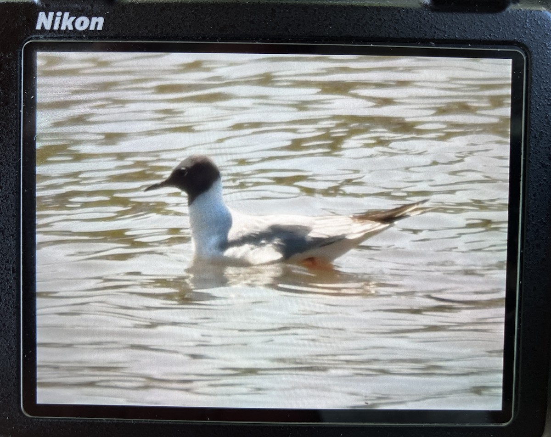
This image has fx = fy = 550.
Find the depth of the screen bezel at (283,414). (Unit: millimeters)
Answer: Roughly 73mm.
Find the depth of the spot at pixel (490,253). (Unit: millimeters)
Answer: Roughly 73mm.
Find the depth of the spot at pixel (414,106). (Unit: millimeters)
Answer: Roughly 72mm.
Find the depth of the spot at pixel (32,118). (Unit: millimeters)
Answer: Roughly 73mm.
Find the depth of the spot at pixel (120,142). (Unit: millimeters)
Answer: Roughly 72mm.
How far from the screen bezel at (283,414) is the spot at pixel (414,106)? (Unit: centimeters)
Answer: The distance is about 4.4cm.
